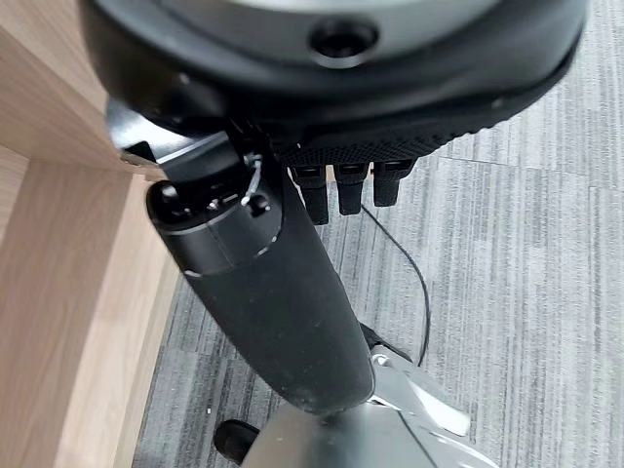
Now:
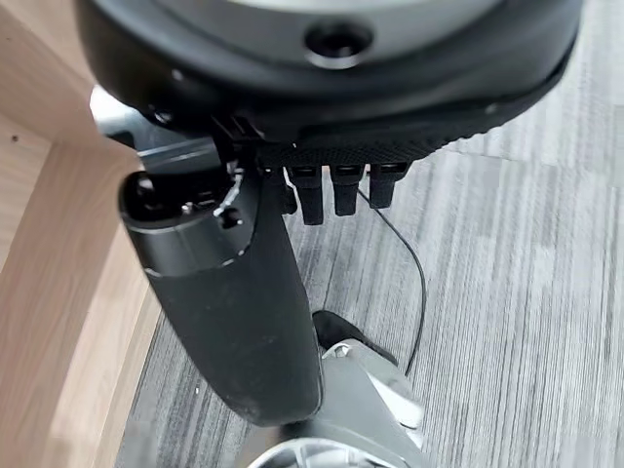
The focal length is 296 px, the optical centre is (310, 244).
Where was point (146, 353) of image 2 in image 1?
[151, 377]
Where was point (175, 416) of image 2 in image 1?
[187, 439]
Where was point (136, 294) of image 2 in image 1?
[138, 317]
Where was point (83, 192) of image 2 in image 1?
[74, 212]
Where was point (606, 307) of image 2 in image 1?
[595, 301]
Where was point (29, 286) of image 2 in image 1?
[19, 314]
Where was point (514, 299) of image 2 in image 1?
[512, 298]
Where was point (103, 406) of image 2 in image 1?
[110, 436]
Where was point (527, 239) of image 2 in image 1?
[520, 240]
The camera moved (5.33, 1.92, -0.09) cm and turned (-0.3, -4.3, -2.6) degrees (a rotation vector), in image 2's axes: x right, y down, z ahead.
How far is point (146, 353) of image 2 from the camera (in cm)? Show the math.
Same point in image 1: (151, 377)
Lens distortion: small
With the camera's turn undone = (151, 377) rotated by (0.3, 4.3, 2.6) degrees = (173, 364)
Disparity in x = 173 - 146 = 27 px
Pixels from centre = 173 - 310 = -137 px
Depth = (focal length * move right - pixels from centre * move ahead) / disparity = (296 * 5.33 - (-137) * (-0.09)) / 27 = (1577.68 - 12.33) / 27 = 1565.35 / 27 = 58.0 cm
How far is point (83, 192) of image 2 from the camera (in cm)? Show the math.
Same point in image 1: (74, 212)
Lens distortion: small
With the camera's turn undone = (74, 212) rotated by (0.3, 4.3, 2.6) degrees = (110, 203)
Disparity in x = 110 - 83 = 27 px
Pixels from centre = 110 - 310 = -200 px
Depth = (focal length * move right - pixels from centre * move ahead) / disparity = (296 * 5.33 - (-200) * (-0.09)) / 27 = (1577.68 - 18) / 27 = 1559.68 / 27 = 57.8 cm
